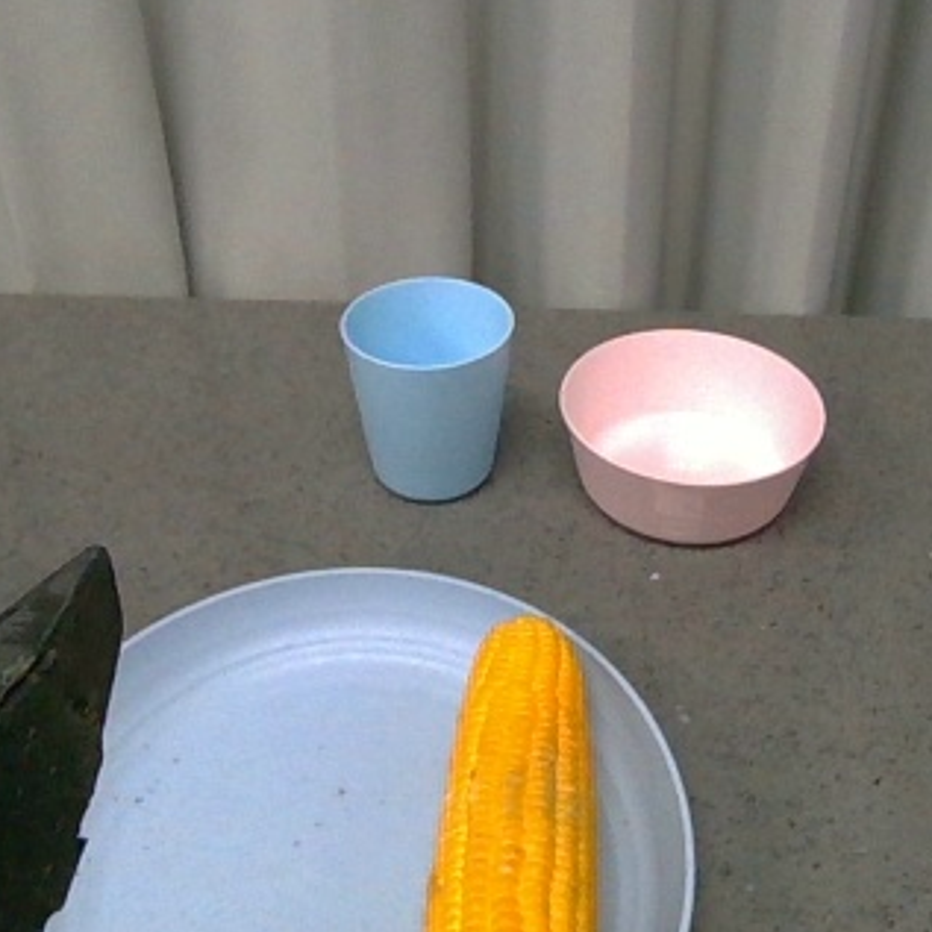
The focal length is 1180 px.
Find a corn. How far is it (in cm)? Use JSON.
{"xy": [515, 871], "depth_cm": 32.7}
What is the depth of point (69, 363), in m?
0.659
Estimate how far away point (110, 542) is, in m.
0.531
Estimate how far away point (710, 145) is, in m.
0.697
